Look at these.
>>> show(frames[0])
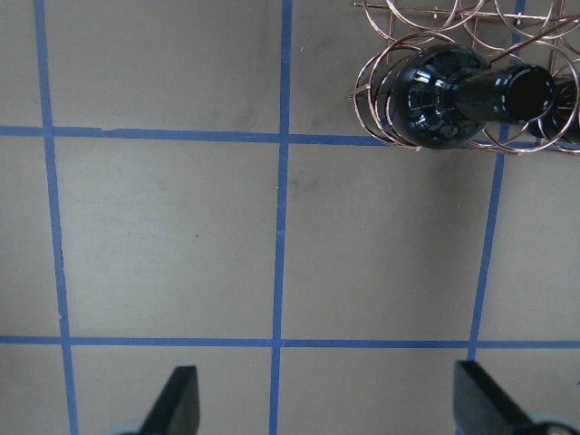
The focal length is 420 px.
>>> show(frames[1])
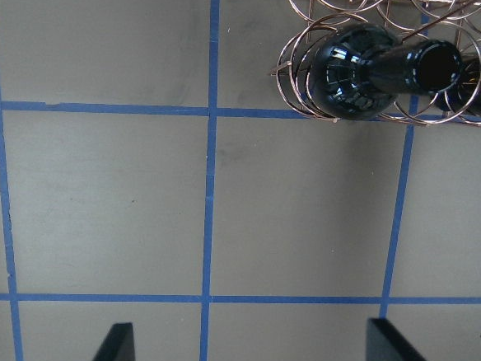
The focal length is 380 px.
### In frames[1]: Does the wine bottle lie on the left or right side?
right

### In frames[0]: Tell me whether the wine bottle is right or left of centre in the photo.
right

